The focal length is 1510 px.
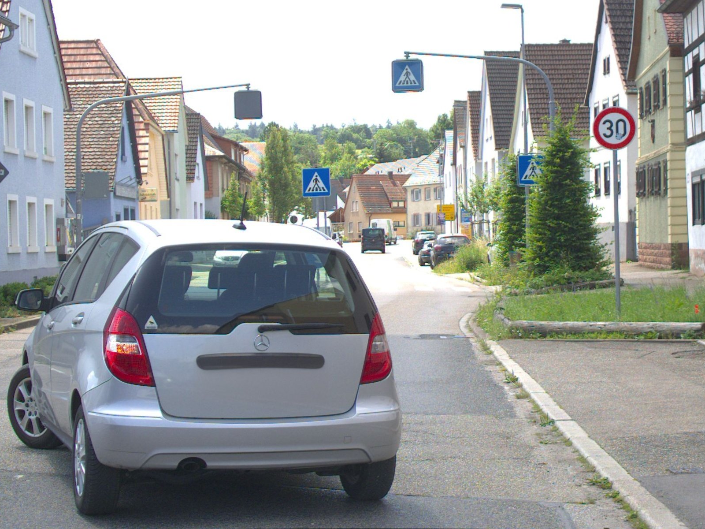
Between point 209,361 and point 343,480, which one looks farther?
point 343,480

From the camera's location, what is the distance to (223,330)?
25.3ft

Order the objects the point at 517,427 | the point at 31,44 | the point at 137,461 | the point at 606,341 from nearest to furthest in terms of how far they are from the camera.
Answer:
the point at 137,461 → the point at 517,427 → the point at 606,341 → the point at 31,44

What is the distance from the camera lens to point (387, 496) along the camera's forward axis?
8282 mm

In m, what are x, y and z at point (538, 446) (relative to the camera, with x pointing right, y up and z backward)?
(1.36, -1.32, -11.02)

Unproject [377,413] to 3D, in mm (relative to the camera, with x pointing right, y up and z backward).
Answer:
(133, -780, -7981)

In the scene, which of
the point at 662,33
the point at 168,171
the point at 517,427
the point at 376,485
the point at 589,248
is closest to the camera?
the point at 376,485

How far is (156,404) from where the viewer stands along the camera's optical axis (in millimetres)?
7653

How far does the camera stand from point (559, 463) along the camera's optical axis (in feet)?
33.8

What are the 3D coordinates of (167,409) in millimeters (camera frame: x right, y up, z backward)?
(-930, -726, -7595)

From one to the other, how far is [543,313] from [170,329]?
16210 millimetres

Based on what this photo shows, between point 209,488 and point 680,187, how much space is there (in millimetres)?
37636

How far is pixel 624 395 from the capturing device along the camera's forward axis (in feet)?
45.5

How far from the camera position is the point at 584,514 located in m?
8.31

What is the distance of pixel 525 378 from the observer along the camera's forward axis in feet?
51.1

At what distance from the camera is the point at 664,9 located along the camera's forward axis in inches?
1872

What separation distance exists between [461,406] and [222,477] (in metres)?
5.96

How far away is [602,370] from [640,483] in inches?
279

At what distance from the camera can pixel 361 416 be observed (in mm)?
7891

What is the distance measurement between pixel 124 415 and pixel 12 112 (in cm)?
3066

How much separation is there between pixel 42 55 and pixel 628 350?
25382mm

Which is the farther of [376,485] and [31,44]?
[31,44]

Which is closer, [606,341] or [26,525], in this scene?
[26,525]
